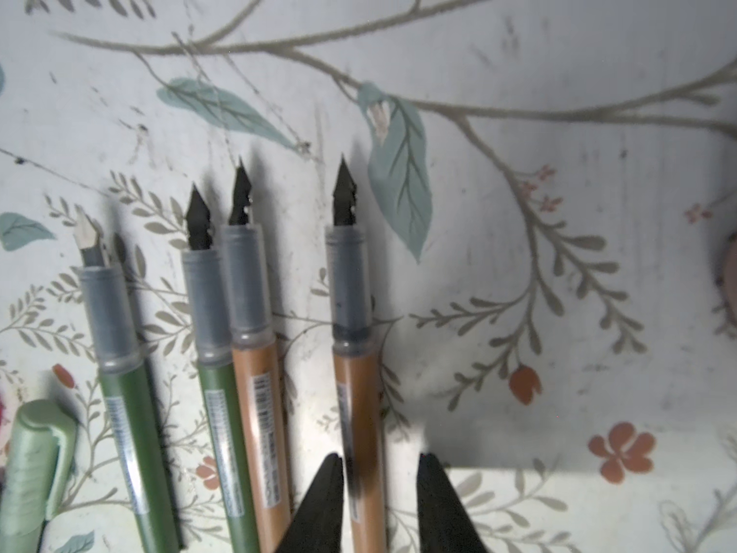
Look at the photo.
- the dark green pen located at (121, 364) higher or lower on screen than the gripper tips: higher
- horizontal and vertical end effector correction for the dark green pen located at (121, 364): 8.1 centimeters left / 2.3 centimeters up
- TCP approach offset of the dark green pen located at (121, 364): 1.6 centimeters
